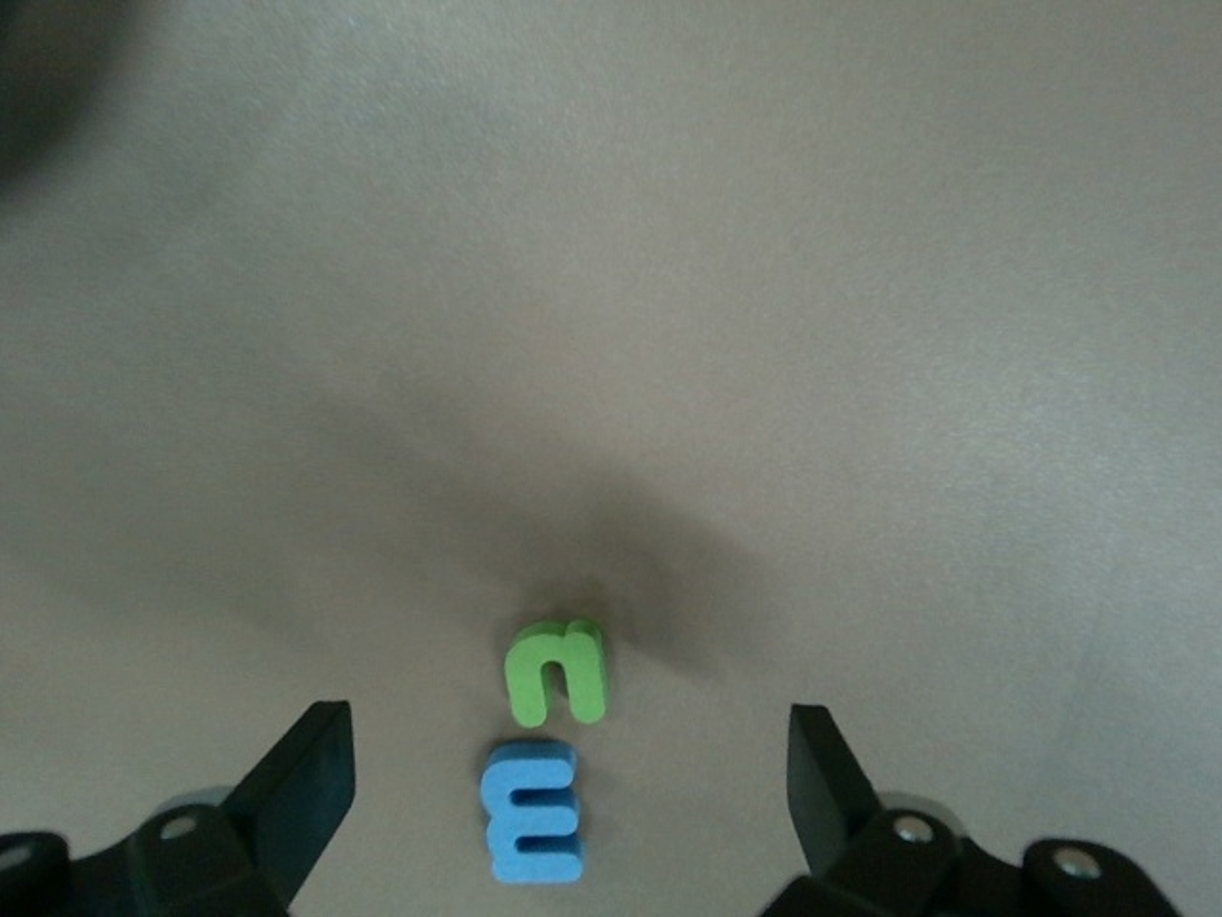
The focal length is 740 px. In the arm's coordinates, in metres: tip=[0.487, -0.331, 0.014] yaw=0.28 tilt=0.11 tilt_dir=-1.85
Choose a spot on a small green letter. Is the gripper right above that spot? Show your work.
Small green letter: at (575, 648)
Going straight down, the gripper lands at: (577, 714)
Offset right in the picture: about 0.000 m
Offset up in the picture: about 0.017 m
Picture right, in the arm's axes = (cos(yaw), sin(yaw)) = (cos(0.28), sin(0.28)) = (0.961, 0.276)
Picture up, in the arm's axes = (-sin(yaw), cos(yaw)) = (-0.276, 0.961)
Move = offset right * picture right + offset up * picture up = 0.000 * (0.961, 0.276) + 0.017 * (-0.276, 0.961) = (-0.005, 0.016) m
New position = tip + move = (0.487, -0.331) + (-0.005, 0.016) = (0.482, -0.315) m
Distance to move = sqrt((-0.005)^2 + 0.016^2) = 0.017 m
Lined up (within 0.02 m)? 0.017 < 0.02, so yes
